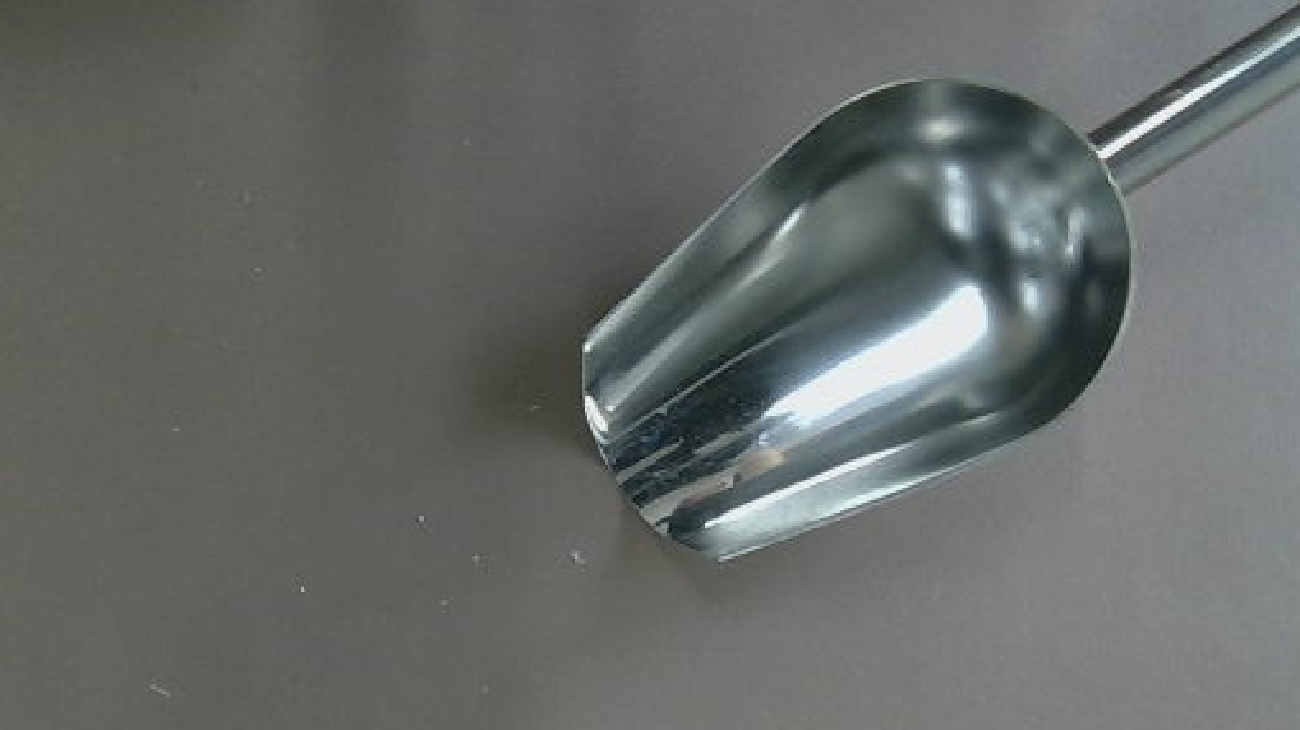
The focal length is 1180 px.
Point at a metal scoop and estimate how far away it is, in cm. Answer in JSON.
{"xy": [874, 305], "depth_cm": 31.2}
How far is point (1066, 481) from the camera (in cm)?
33.7
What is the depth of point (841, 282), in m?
0.312
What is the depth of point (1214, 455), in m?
0.339
